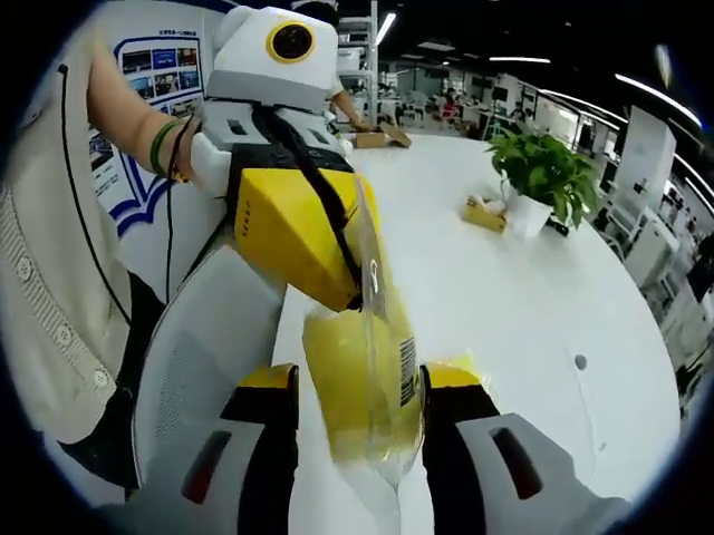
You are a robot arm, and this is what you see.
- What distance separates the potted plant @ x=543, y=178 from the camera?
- In camera coordinates, the potted plant @ x=543, y=178 has a depth of 0.41 m.
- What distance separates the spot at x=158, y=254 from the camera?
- In camera coordinates, the spot at x=158, y=254 has a depth of 1.25 m.
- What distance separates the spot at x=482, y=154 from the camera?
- In camera coordinates, the spot at x=482, y=154 has a depth of 1.21 m.
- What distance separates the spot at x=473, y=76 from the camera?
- In camera coordinates, the spot at x=473, y=76 has a depth of 3.85 m.
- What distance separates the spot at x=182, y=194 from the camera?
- In camera coordinates, the spot at x=182, y=194 has a depth of 1.45 m.
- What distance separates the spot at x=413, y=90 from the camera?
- In camera coordinates, the spot at x=413, y=90 has a depth of 4.57 m.
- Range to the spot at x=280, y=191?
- Judging by eye, the spot at x=280, y=191 is 0.06 m from the camera.
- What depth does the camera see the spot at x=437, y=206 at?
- The spot at x=437, y=206 has a depth from the camera of 0.71 m.
